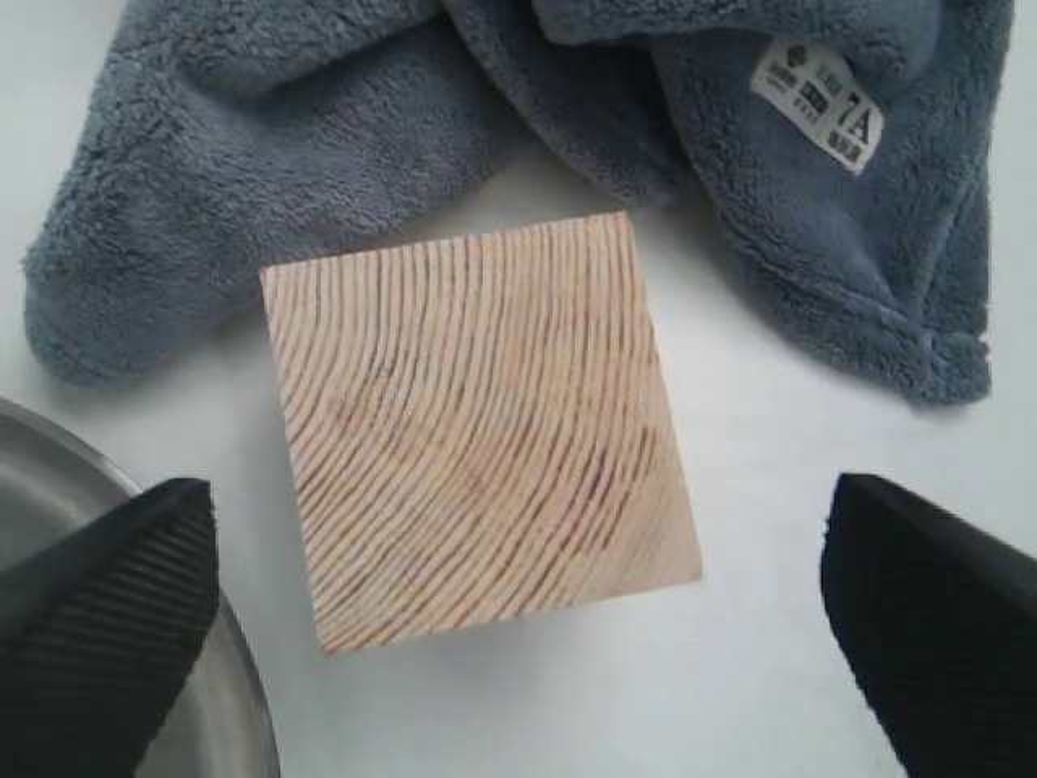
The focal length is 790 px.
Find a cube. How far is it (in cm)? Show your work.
Pixel: (478, 428)
Endpoints: (447, 238), (512, 617)
Size in pixels = √((512 - 447)² + (617 - 238)²) = 385 px
Physical size ≈ 7.8 cm
Distance = focal length × physical size / size in pixels = 790 × 7.8 / 385 = 16.0 cm
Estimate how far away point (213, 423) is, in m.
0.238
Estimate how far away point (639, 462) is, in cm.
16.3
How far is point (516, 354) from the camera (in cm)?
16.4
